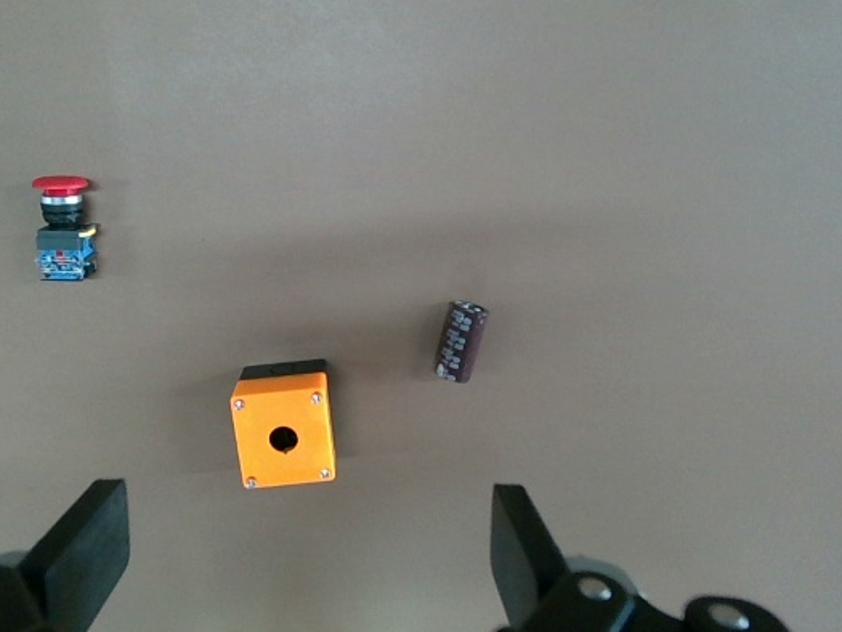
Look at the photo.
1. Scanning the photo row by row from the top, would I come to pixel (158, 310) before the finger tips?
Yes
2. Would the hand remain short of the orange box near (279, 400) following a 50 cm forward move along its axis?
No
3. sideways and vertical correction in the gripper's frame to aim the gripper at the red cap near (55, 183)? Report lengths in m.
left 0.209, then up 0.092
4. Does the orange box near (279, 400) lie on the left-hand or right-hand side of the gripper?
left
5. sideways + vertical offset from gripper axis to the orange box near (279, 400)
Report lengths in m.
left 0.044, then down 0.070
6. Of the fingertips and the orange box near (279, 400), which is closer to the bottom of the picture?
The fingertips
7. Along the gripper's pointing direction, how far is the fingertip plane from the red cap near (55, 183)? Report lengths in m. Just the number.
0.307
